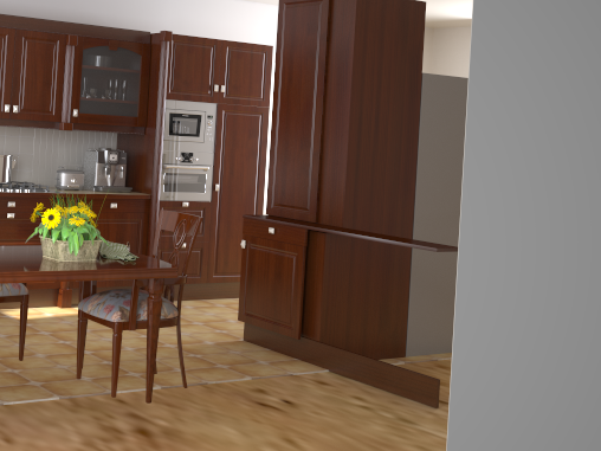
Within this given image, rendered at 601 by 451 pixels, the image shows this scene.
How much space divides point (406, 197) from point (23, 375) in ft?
8.27

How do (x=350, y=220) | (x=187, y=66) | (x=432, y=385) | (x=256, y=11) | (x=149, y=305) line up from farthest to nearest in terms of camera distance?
(x=256, y=11) → (x=187, y=66) → (x=350, y=220) → (x=432, y=385) → (x=149, y=305)

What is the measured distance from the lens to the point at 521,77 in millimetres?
1612

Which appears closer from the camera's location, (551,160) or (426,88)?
(551,160)

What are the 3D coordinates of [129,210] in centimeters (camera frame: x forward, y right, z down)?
(767, -126, -11)

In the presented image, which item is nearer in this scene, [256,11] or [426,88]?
[426,88]

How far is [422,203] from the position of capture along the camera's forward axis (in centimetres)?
656

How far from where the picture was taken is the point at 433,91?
6.52m

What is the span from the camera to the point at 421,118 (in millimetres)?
6483

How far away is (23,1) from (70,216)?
12.6ft

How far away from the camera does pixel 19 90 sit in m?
7.15

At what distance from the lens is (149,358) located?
4268mm

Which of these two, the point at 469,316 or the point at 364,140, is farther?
the point at 364,140

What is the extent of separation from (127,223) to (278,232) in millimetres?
1747

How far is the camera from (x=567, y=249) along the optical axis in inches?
67.6

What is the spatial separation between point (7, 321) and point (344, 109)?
2.60 meters

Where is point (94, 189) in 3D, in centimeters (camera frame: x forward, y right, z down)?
(772, -154, -26)

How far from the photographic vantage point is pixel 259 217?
6.51 metres

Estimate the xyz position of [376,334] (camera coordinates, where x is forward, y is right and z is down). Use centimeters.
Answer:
(642, 45, 65)

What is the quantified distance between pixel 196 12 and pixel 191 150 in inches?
51.8

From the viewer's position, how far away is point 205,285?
8.19 m

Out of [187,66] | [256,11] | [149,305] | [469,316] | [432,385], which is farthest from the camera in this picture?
[256,11]

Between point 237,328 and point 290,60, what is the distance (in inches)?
73.0
